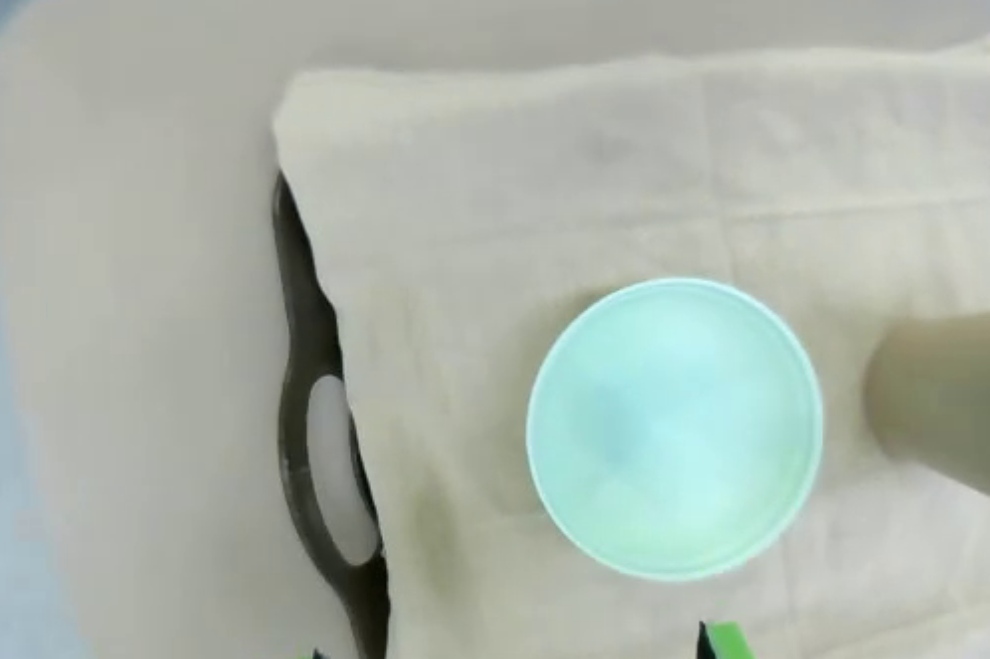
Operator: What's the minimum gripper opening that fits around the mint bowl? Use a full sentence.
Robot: The width across the mint bowl works out to 0.118 m.
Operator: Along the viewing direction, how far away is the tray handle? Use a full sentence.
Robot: The picture puts the tray handle at a depth of 0.318 m.
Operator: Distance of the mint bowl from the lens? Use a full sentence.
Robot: The mint bowl appears at a camera distance of 0.299 m.
